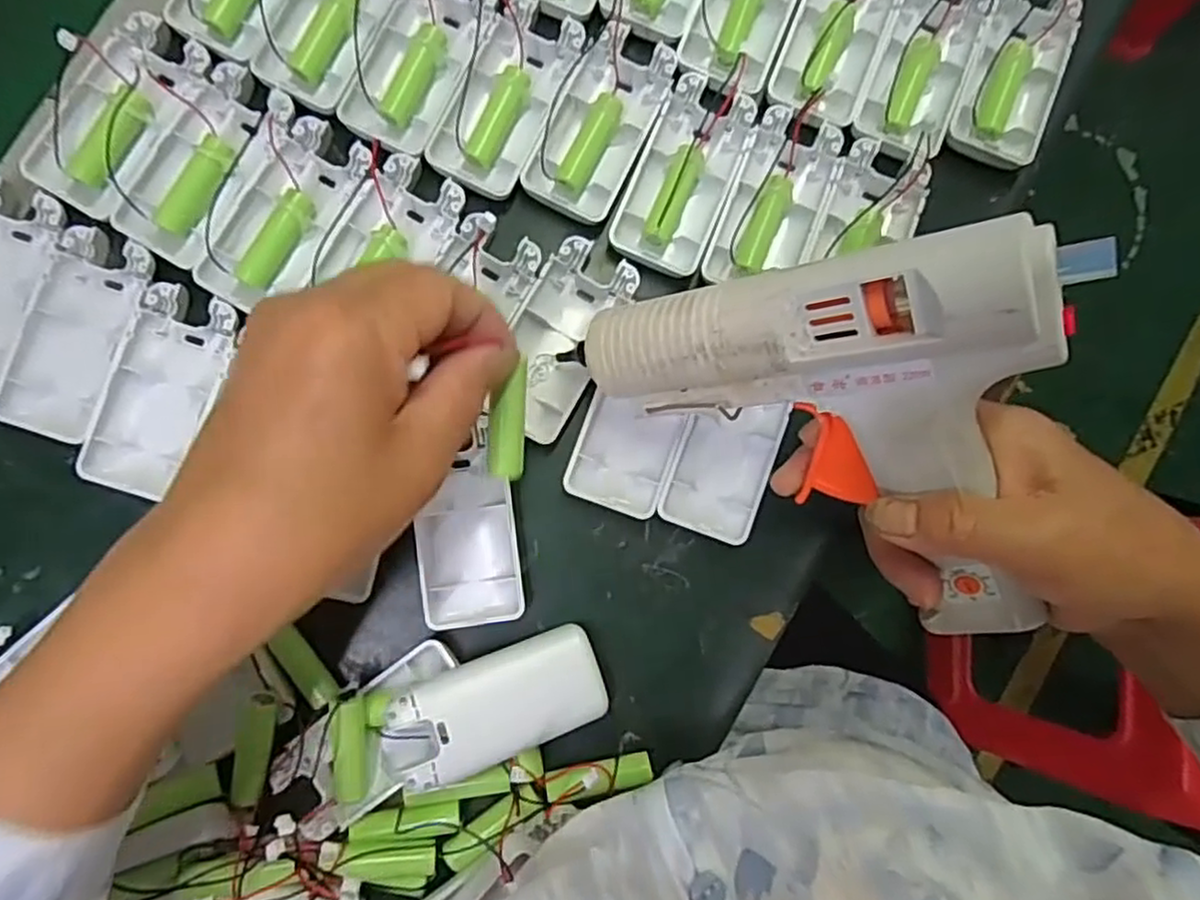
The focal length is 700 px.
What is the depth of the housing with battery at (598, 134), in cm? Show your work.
Edges: (627, 26), (539, 202)
Real span ≈ 9.6 cm
Span in pixels = sqrt((627 - 539)^2 + (202 - 26)^2) = 197 px
Depth = focal length * real span / span in pixels = 700 * 9.6 / 197 = 34.1 cm
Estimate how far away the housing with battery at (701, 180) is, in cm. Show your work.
Edges: (738, 94), (662, 273)
Real span ≈ 9.5 cm
Span in pixels = sqrt((738 - 662)^2 + (273 - 94)^2) = 194 px
Depth = focal length * real span / span in pixels = 700 * 9.5 / 194 = 34.3 cm
